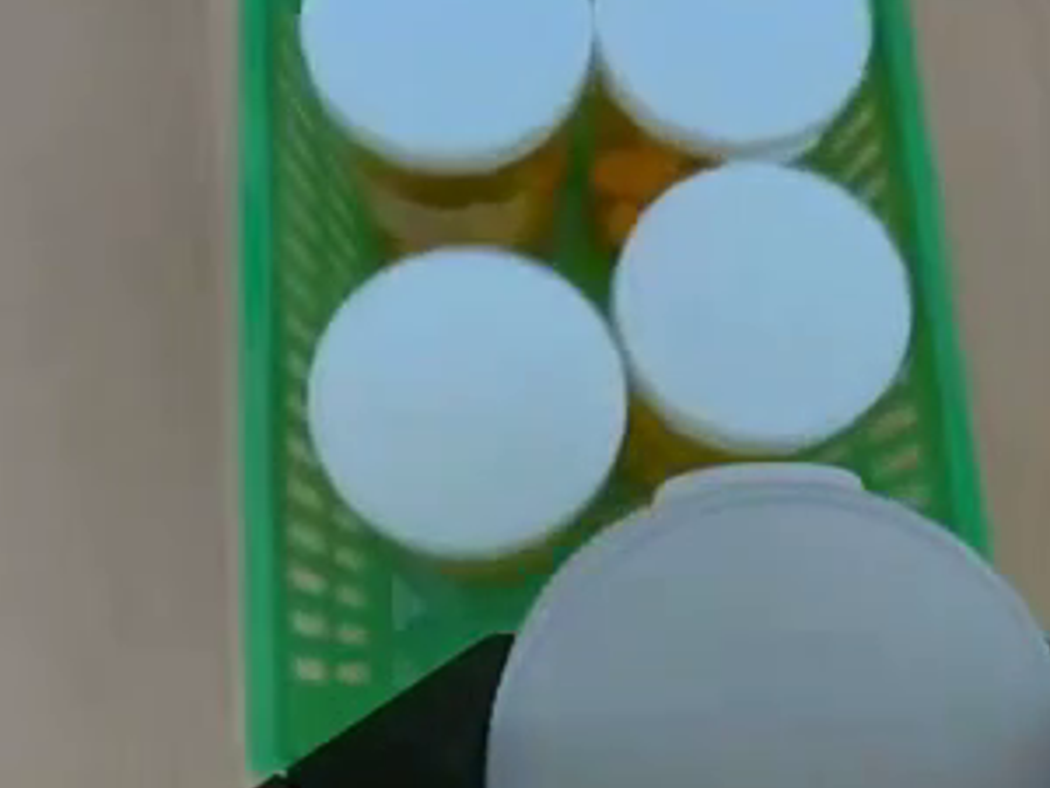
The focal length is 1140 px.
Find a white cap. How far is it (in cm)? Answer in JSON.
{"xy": [449, 8], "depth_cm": 17.3}
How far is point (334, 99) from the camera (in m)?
0.168
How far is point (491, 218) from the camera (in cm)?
18.6
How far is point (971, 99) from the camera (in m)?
0.260
